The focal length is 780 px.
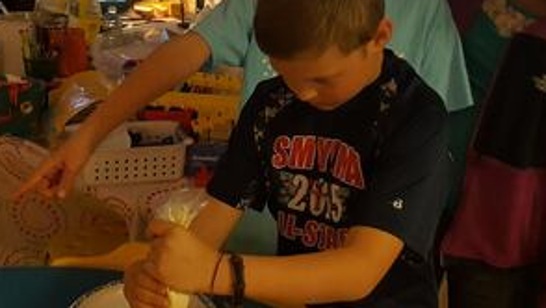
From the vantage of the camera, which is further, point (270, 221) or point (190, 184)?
point (190, 184)

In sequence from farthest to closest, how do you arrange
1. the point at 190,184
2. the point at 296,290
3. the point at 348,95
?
the point at 190,184 → the point at 348,95 → the point at 296,290

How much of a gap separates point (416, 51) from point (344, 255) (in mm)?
609

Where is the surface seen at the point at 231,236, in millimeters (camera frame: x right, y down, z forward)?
(-84, 165, 1574)

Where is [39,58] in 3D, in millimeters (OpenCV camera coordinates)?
(-775, -319, 2591)

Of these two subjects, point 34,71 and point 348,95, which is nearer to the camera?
point 348,95

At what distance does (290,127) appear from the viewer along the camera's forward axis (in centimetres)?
131

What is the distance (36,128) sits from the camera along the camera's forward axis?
2.31 m

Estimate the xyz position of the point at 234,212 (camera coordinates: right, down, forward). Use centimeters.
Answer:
(-7, 10, 134)

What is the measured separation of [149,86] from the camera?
1.52m

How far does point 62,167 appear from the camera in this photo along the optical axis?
139cm

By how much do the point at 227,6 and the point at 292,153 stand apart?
439mm

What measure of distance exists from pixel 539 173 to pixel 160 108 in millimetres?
1234

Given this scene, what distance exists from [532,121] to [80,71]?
169 centimetres

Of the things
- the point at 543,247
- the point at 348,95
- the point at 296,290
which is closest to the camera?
the point at 296,290

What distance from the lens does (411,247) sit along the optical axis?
3.79 feet

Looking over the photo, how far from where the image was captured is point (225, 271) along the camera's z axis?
98 centimetres

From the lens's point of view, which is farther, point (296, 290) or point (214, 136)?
point (214, 136)

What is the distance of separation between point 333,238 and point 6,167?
136 cm

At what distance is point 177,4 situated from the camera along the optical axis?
3.76 metres

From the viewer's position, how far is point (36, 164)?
232cm

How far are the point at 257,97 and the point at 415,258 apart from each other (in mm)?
384

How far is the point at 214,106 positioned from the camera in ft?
7.79
